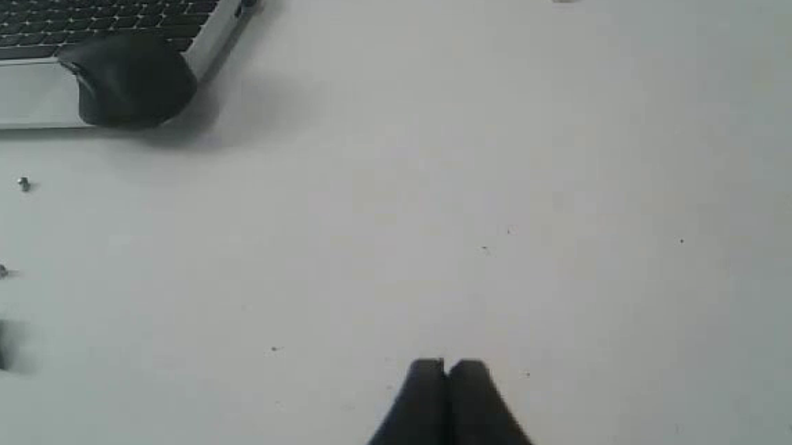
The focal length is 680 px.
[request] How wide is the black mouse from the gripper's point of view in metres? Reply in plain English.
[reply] For the black mouse, the width is 0.062 m.
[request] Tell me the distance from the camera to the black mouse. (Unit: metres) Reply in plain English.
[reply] Along the camera's viewing axis, the black mouse is 0.387 m out.
